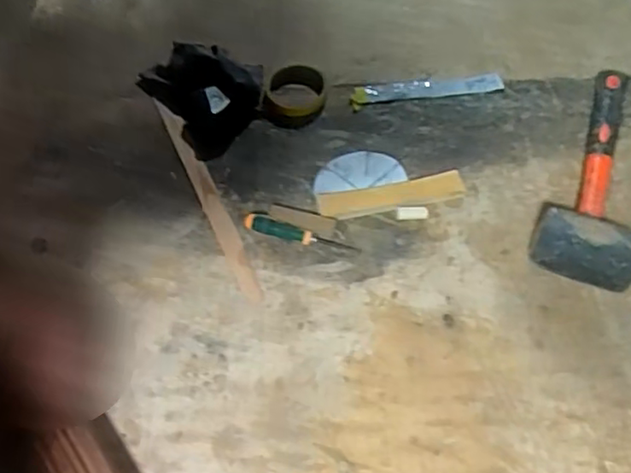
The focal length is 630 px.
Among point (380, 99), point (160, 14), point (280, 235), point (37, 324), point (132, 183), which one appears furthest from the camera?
point (160, 14)

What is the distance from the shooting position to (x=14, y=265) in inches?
28.81

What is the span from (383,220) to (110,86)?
0.456 m

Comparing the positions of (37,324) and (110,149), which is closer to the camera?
(37,324)

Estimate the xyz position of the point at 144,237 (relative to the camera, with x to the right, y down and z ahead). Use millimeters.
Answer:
(-208, 2, 765)

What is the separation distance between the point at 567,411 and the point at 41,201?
66.0 centimetres

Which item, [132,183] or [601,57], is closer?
[132,183]

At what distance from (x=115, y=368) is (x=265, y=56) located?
53.8 cm

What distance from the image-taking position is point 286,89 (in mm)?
905

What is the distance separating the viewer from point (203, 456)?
24.31 inches

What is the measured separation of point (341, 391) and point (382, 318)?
0.097 meters

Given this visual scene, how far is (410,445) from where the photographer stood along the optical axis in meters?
0.629

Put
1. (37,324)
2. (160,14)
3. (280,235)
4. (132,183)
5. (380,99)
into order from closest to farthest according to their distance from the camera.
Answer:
1. (37,324)
2. (280,235)
3. (132,183)
4. (380,99)
5. (160,14)

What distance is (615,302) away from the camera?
0.721 m

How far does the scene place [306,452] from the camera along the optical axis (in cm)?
62.1

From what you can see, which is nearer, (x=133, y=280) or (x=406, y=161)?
(x=133, y=280)

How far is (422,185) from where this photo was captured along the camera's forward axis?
2.592ft

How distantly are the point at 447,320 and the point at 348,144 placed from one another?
0.280 metres

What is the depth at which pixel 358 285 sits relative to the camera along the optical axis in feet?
2.384

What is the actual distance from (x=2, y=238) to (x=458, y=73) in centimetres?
64.4

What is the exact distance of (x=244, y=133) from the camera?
2.797ft

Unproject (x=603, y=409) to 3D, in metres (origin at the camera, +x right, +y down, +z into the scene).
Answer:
(0.295, 0.177, 0.653)

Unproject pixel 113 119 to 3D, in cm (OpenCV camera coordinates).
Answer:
(-28.7, -16.7, 89.4)
